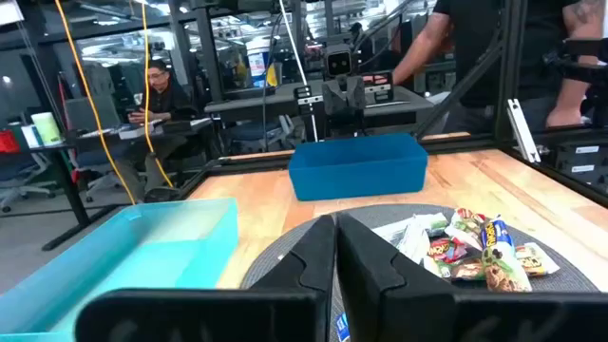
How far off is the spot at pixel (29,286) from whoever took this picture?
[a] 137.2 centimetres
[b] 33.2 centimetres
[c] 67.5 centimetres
b

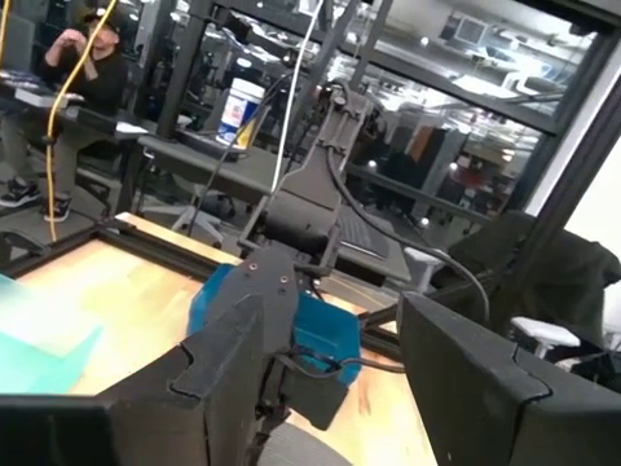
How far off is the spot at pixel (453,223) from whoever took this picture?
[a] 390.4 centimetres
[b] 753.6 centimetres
a

